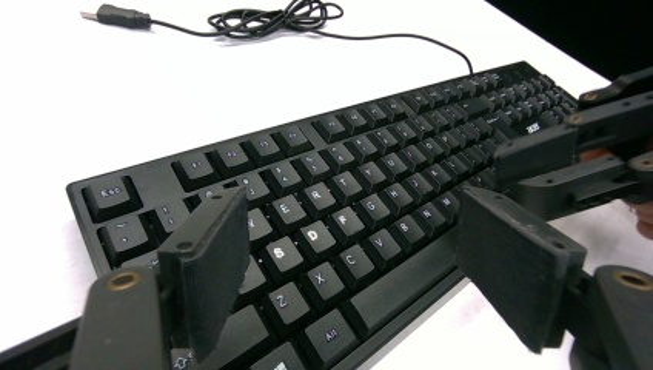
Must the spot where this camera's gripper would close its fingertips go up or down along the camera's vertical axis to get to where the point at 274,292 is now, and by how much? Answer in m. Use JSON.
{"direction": "down", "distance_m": 0.036}

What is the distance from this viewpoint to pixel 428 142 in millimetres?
226

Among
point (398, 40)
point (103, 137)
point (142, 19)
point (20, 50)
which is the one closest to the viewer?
point (103, 137)

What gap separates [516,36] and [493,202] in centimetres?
49.8

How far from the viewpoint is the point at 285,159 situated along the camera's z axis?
18.8 cm

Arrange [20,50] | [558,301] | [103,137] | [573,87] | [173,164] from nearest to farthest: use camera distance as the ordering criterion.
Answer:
[558,301] → [173,164] → [103,137] → [20,50] → [573,87]

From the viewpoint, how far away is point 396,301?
0.496ft

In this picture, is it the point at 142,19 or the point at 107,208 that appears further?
the point at 142,19

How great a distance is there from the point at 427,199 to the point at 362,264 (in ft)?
0.218

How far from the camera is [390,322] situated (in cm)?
14.8

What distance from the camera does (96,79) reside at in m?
0.211

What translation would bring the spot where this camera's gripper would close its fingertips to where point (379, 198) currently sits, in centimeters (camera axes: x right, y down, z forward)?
(2.0, 0.0, 7.6)

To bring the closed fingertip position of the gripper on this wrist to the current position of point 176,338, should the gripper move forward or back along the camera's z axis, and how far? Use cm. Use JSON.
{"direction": "back", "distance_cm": 4.5}

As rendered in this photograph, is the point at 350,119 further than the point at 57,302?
Yes

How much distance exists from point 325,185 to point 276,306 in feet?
0.237

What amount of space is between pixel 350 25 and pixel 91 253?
0.317m

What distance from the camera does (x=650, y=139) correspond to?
17.2 centimetres

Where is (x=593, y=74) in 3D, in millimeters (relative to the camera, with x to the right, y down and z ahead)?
(367, -152, 455)

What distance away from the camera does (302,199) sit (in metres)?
0.172

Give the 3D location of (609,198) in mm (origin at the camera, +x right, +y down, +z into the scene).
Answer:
(127, 6, 149)

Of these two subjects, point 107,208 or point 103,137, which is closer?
point 107,208

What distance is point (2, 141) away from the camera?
0.553 ft

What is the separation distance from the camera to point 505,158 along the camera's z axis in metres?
0.170

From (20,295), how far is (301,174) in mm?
128

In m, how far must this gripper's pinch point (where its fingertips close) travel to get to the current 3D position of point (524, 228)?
0.053

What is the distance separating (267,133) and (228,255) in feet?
0.395

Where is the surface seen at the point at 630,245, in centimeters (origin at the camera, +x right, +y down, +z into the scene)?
(23.0, 4.6, 25.1)
